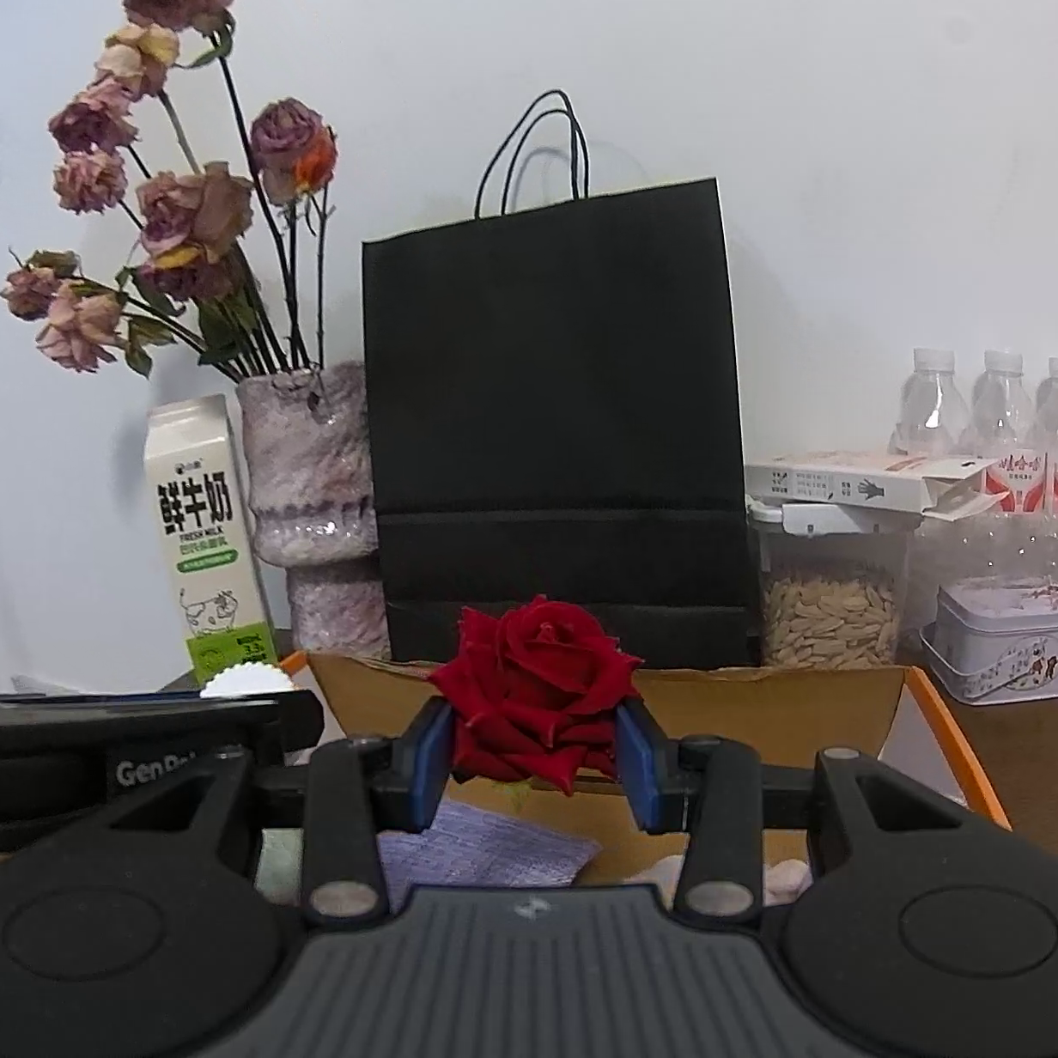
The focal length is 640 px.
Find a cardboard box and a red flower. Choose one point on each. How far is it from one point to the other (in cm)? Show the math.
Cardboard box: pixel (792, 714), depth ≈ 28.2 cm
Red flower: pixel (534, 684), depth ≈ 14.2 cm
Gap across the image ≈ 13.1 cm
Depth gap = 28.2 − 14.2 = 14.0 cm
Total distance = √(gap across the image² + depth gap²) = √(13.1² + 14.0²) = 19.2 cm
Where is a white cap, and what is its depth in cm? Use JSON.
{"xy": [926, 358], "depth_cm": 38.5}
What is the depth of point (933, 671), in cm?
38.3
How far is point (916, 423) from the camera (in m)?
0.405
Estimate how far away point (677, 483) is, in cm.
37.8
